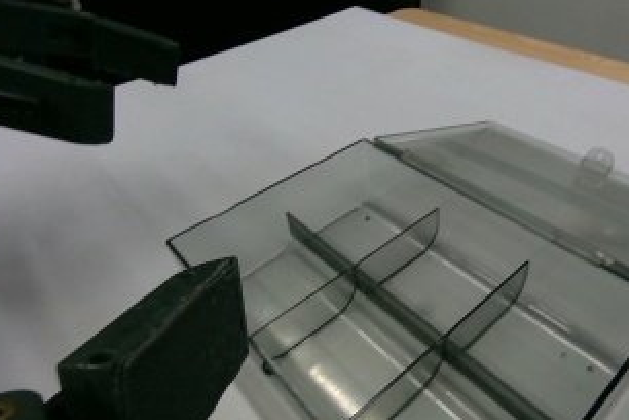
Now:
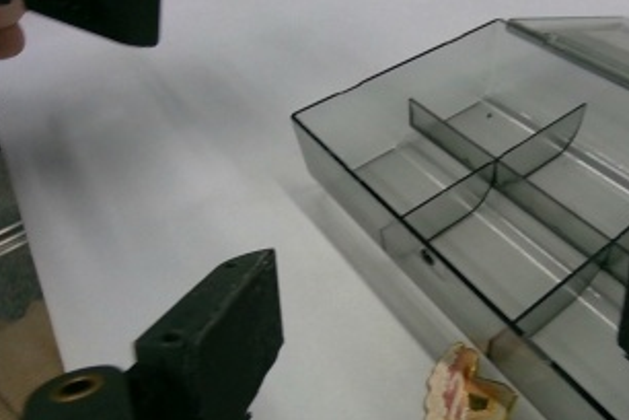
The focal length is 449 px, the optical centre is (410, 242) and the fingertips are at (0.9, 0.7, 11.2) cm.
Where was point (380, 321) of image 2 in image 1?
out of view
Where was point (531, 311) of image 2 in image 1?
[372, 405]
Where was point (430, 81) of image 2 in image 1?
[310, 194]
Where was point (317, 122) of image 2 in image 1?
[192, 245]
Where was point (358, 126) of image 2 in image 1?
[238, 242]
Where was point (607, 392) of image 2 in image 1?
out of view
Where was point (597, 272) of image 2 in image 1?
[440, 363]
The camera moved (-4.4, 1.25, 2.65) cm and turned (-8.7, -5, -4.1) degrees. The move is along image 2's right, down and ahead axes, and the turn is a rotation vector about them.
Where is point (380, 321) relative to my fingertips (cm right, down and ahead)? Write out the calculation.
In image 1: out of view, so can't triangulate
Depth by eye ~ 17.4 cm
Right of the camera = (x - centre x) * depth / focal length = (380 - 410) * 17.4 / 449 = -1.2 cm
Down from the camera = (y - centre y) * depth / focal length = (321 - 242) * 17.4 / 449 = 3.1 cm
Offset = (right, down, depth) - fingertips = (-1.2, 3.1, 17.4) - (0.9, 0.7, 11.2) = (-2.1, 2.4, 6.2) cm
Would the fingertips close on that exact spot? no
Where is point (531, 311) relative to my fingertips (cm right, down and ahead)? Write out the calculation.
In image 1: (372, 405)
Lens distortion: small
Corrected for the turn = (372, 405) rotated by (8.7, 5, 4.1) degrees = (403, 329)
Parallax in x = 403 - 531 = -128 px
Pixels from centre = 403 - 410 = -7 px
Depth = (focal length * move right - pixels from centre * move ahead) / parallax = (449 * (-4.4) - (-7) * 2.65) / (-128) = (-1975.6 - (-18.55)) / (-128) = -1957.05 / (-128) = 15.3 cm
Right of the camera = (x - centre x) * depth / focal length = (531 - 410) * 15.3 / 449 = 4.1 cm
Down from the camera = (y - centre y) * depth / focal length = (311 - 242) * 15.3 / 449 = 2.4 cm
Offset = (right, down, depth) - fingertips = (4.1, 2.4, 15.3) - (0.9, 0.7, 11.2) = (3.2, 1.7, 4.1) cm
Would the fingertips close on that exact spot? no
